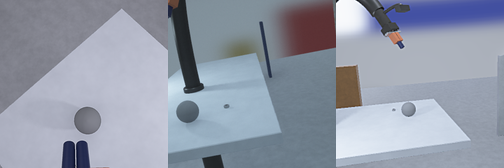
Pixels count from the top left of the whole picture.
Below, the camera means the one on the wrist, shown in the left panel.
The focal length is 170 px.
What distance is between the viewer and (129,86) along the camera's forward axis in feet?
1.495

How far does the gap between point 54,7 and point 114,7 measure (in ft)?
1.541

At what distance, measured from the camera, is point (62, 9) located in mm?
1304

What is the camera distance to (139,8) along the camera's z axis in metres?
1.279

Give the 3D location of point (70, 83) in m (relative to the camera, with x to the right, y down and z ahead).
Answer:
(-0.037, 0.000, 0.463)

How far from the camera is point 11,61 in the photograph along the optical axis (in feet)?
4.076

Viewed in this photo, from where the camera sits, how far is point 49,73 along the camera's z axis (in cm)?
47.0

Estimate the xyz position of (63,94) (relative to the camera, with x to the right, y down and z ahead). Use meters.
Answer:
(-0.057, 0.028, 0.458)

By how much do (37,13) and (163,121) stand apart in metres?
1.236

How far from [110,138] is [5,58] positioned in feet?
3.648

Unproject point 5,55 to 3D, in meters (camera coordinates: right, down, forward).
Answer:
(-0.606, -0.224, 1.254)

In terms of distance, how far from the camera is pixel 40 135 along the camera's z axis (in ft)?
1.446

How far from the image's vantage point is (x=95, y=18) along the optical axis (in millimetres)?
1279

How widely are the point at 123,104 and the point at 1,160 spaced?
1.176 ft

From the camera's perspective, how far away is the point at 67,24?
1.279 m

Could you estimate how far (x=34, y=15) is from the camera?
51.35 inches

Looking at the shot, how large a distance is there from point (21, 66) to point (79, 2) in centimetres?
67.8
